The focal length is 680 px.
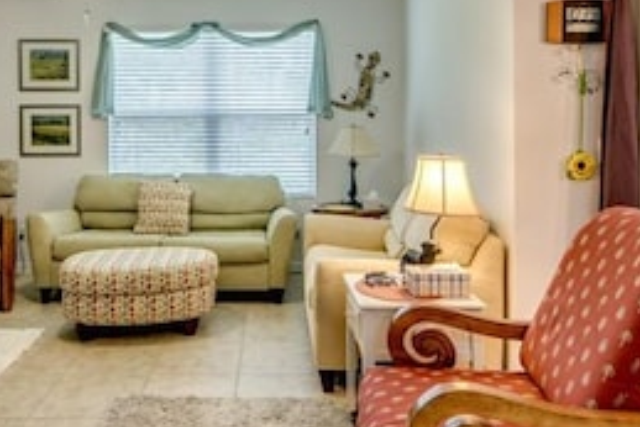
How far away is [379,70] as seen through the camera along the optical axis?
18.8ft

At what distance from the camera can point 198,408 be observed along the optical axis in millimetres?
3184

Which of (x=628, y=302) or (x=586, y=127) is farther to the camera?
(x=586, y=127)

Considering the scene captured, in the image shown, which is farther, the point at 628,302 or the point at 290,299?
the point at 290,299

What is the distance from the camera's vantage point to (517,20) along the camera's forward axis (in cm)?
300

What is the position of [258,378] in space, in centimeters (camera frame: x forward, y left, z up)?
(358, 33, -81)

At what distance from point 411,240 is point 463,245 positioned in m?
0.56

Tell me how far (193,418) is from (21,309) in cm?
225

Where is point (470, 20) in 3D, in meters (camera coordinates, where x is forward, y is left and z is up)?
(3.63, -0.81, 1.06)

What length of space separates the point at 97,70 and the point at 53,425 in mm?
3392

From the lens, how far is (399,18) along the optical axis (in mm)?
5681

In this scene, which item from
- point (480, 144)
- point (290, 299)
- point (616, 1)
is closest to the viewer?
point (616, 1)

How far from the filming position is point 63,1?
544 cm

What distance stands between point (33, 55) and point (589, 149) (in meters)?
4.50

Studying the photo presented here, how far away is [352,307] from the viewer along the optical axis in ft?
9.86

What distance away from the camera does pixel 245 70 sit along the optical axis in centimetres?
570

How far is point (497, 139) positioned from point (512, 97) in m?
0.27

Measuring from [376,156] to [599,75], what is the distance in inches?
107

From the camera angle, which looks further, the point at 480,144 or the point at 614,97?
the point at 480,144

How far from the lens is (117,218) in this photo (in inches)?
211

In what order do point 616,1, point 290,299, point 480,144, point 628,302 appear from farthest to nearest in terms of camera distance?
point 290,299 > point 480,144 > point 616,1 > point 628,302

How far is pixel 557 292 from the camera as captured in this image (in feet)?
7.42

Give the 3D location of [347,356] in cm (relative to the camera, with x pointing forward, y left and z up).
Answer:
(332, -11, -65)
